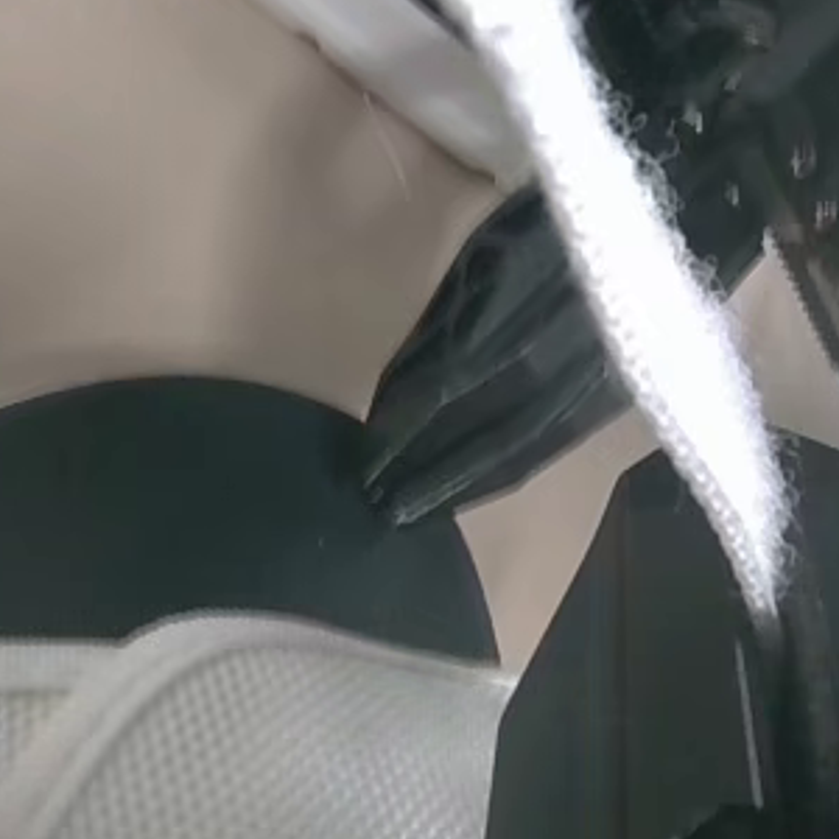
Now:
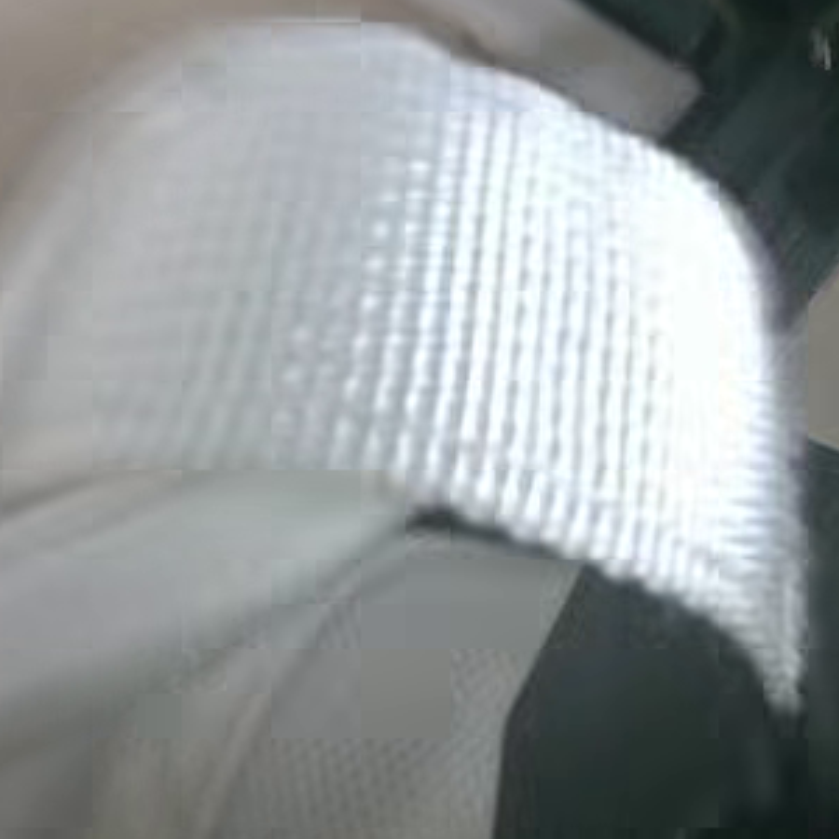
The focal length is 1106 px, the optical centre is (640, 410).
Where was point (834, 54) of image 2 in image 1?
[705, 121]
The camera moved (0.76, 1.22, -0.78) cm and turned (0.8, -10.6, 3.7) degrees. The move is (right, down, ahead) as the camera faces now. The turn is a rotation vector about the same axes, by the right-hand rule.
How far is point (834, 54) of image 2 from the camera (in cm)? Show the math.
Same point in image 1: (705, 121)
Lens distortion: small
Corrected for the turn = (705, 121) rotated by (-0.8, 10.6, -3.7) degrees = (895, 120)
Parallax in y = 120 − 54 = 66 px
Pixels from centre = 120 − 410 = -290 px
Depth = (focal length × move down − pixels from centre × move ahead) ÷ parallax = (1106 × 1.22 − (-290) × (-0.78)) ÷ 66 = (1349.32 − 226.2) ÷ 66 = 1123.12 ÷ 66 = 17.0 cm
